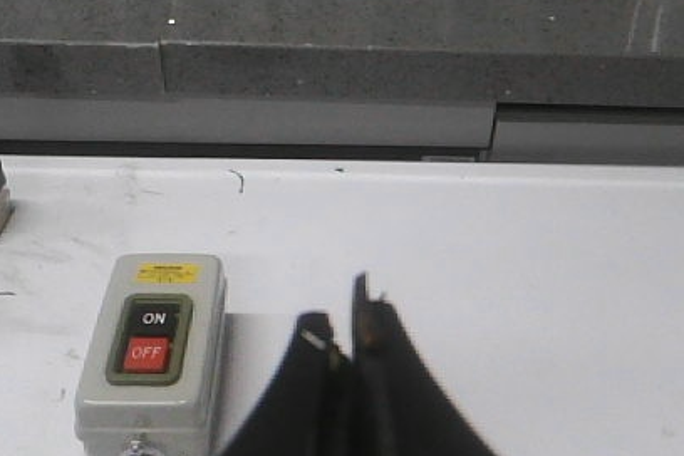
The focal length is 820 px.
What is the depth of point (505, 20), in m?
0.560
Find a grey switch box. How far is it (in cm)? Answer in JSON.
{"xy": [150, 374], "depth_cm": 36.4}
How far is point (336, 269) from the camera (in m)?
0.497
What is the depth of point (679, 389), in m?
0.432
